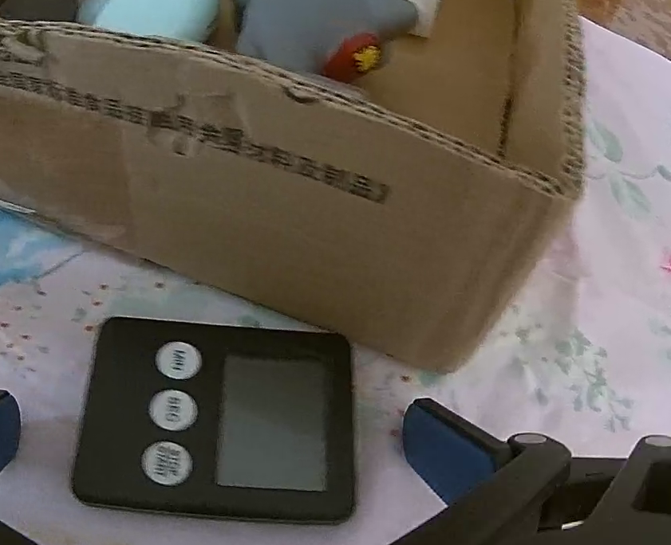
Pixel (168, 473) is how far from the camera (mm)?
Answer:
About 131 mm.
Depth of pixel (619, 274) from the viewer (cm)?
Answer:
It's roughly 20.6 cm from the lens.
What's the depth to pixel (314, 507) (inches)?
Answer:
Maybe 5.3 in.
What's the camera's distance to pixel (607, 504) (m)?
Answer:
Close to 0.071 m.
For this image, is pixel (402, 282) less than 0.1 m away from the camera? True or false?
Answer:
False
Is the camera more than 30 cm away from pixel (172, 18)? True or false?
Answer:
False
